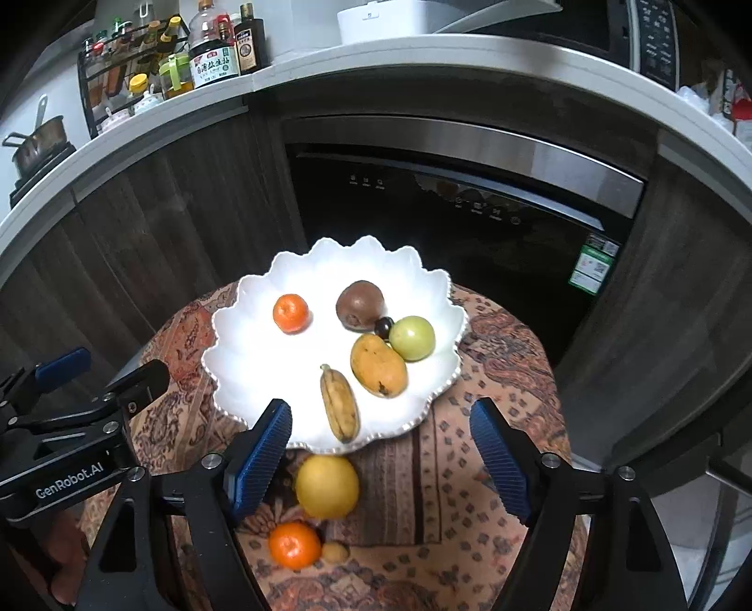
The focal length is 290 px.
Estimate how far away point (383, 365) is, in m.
0.28
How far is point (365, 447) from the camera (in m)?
0.27
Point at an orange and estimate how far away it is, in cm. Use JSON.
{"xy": [293, 542], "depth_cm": 18.1}
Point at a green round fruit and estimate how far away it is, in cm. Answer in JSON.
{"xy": [411, 336], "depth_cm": 29.5}
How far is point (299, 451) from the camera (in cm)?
27.0
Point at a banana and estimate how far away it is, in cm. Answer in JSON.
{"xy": [338, 395], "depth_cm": 26.9}
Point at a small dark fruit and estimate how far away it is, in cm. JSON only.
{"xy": [382, 325], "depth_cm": 33.0}
